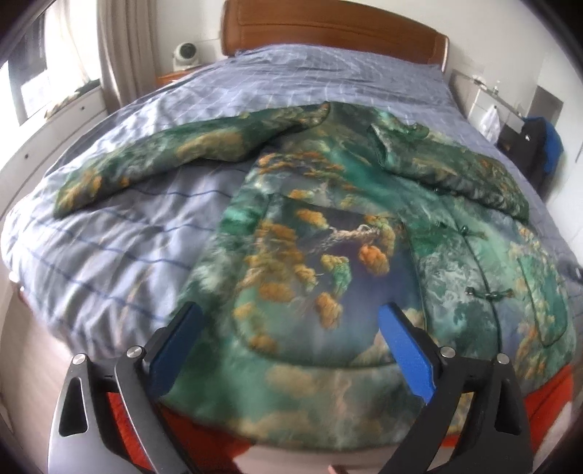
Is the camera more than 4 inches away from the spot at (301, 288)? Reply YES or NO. YES
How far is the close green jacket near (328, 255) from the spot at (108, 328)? Best guess: 8.2 inches.
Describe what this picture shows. A green camouflage garment is spread out with its sleeves extended on a bed with rumpled gray bedding, with dark gripper fingers visible at the bottom of the view.
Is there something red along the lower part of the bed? Yes, there is red fabric along the lower part of the bed.
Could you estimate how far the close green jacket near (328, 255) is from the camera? Close to 6.9 inches.
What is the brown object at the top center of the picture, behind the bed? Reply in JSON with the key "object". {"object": "headboard"}
